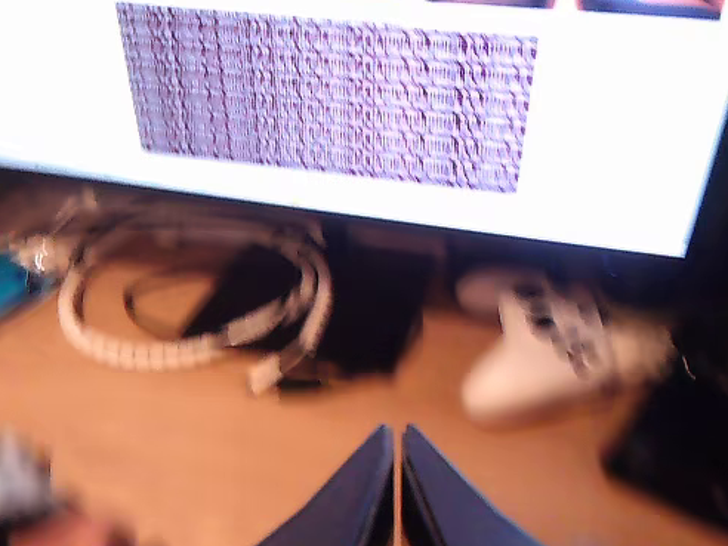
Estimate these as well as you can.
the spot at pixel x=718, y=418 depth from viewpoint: 42 cm
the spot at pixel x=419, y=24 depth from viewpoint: 39 cm
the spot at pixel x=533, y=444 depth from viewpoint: 44 cm
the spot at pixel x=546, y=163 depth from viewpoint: 42 cm
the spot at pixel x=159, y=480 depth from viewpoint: 43 cm
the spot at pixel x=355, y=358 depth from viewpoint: 51 cm
